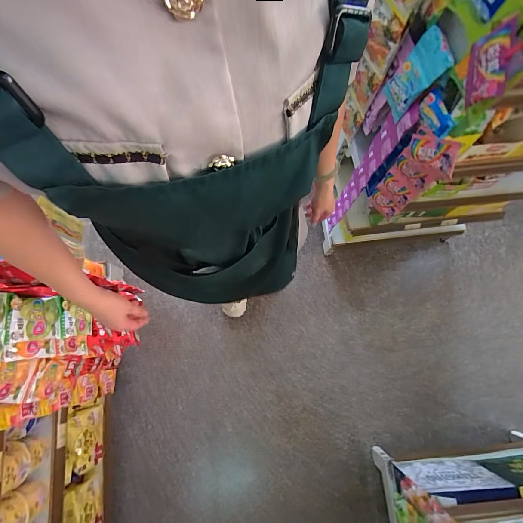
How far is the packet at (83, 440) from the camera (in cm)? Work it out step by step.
Opposite edges: (103, 404), (66, 486)
Physical size ≈ 30.8 cm
Size in pixels = √((103 − 66)² + (486 − 404)²) = 90 px
Focal length ≈ 300 px
Distance from the camera = focal length × physical size ÷ size in pixels = 300 × 30.8 ÷ 90 = 102.7 cm
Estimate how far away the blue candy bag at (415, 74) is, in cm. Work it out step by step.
Opposite edges: (386, 100), (446, 40)
Physical size ≈ 16.5 cm
Size in pixels = √((446 − 386)² + (100 − 40)²) = 85 px
Distance from the camera = focal length × physical size ÷ size in pixels = 300 × 16.5 ÷ 85 = 58.2 cm
